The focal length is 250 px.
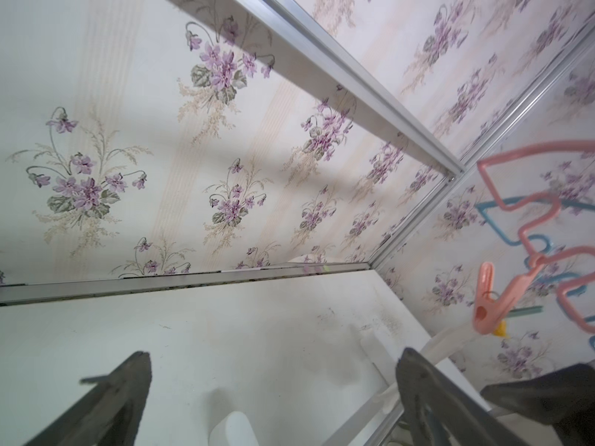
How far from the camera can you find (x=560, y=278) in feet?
2.225

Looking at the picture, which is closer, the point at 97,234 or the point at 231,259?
the point at 97,234

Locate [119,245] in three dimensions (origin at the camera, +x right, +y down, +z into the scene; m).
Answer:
(-0.258, 0.030, 0.339)

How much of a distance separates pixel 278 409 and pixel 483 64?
0.727 meters

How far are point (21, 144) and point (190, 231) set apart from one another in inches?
8.81

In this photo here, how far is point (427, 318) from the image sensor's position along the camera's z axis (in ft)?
2.817

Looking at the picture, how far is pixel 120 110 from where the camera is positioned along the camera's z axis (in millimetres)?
248

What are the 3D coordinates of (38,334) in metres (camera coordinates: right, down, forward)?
(-0.286, 0.116, 0.252)

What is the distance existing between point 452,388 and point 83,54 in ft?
1.068

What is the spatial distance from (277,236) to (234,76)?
33.2 centimetres

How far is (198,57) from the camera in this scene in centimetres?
26.2

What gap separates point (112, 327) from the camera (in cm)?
30.0

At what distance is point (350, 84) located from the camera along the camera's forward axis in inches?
13.09

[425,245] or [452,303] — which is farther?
[425,245]

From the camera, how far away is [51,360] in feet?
0.802

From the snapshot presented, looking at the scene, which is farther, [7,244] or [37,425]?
[7,244]

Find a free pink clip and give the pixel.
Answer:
(490, 304)

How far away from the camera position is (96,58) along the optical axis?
0.211m
